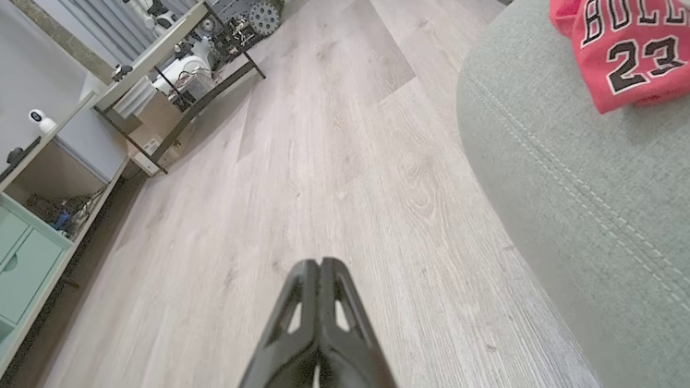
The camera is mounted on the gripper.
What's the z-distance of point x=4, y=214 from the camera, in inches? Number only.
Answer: 65.1
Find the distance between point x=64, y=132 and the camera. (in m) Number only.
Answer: 2.099
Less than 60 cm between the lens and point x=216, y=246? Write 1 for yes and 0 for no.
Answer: 0
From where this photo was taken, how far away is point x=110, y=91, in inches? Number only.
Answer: 85.7
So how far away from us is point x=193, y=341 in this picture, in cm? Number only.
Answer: 109.9
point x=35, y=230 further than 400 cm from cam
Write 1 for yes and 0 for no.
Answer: 0
